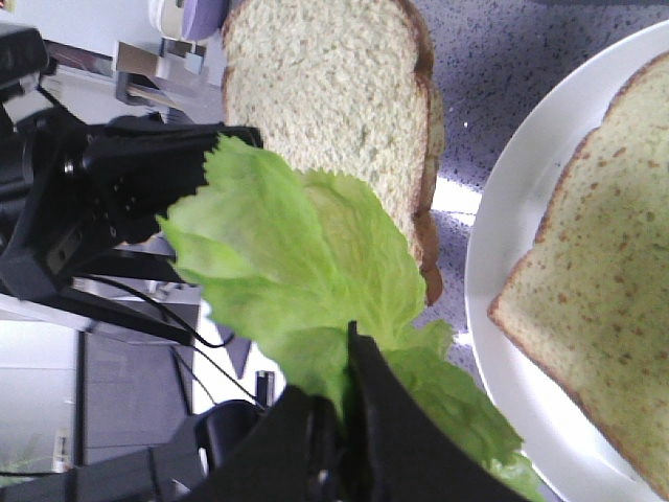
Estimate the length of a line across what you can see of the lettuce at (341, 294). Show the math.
Physical span ~ 9.6 cm
Edges: (208, 184), (520, 443)
Apparent span = sqrt((520 - 208)**2 + (443 - 184)**2) = 405 px
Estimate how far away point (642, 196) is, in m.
0.189
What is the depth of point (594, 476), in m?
0.199
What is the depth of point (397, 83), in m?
0.210
